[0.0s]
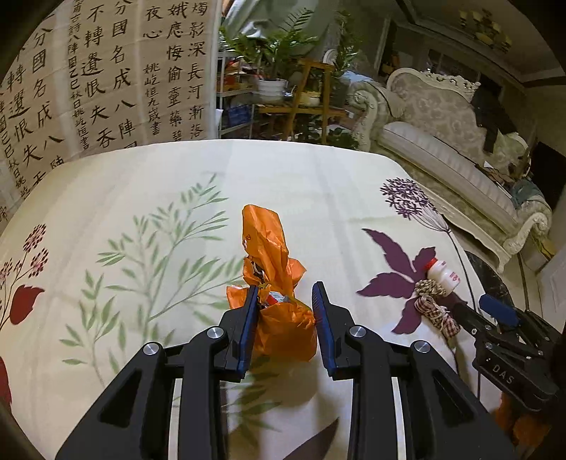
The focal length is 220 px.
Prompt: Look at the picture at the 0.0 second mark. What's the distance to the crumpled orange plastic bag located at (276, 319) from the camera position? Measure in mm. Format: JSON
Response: {"result_mm": 98}

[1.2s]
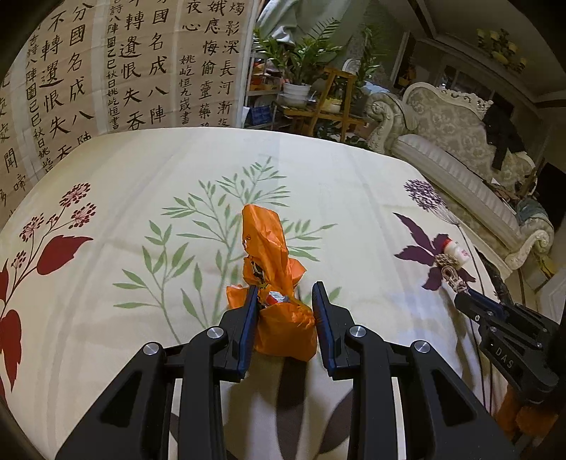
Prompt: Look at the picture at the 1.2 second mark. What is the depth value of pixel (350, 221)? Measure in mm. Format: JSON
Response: {"result_mm": 232}

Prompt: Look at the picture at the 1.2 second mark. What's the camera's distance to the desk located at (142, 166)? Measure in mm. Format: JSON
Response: {"result_mm": 241}

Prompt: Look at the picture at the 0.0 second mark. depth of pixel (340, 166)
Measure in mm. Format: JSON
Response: {"result_mm": 311}

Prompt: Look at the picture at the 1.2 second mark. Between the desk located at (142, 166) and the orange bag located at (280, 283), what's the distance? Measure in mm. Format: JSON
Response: {"result_mm": 264}

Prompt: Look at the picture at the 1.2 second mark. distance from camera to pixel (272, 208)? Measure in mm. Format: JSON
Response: {"result_mm": 222}

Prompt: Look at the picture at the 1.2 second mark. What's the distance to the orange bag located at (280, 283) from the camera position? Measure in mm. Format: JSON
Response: {"result_mm": 112}

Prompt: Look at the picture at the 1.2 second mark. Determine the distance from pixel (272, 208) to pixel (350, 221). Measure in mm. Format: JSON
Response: {"result_mm": 86}

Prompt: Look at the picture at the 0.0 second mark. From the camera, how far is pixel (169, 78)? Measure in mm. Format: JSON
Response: {"result_mm": 567}

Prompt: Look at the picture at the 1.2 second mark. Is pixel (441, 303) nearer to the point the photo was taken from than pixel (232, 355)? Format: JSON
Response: {"result": false}

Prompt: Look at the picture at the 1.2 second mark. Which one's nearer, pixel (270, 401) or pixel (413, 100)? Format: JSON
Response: {"result": "pixel (270, 401)"}

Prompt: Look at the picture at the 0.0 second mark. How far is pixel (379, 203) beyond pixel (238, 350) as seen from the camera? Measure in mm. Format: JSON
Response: {"result_mm": 190}

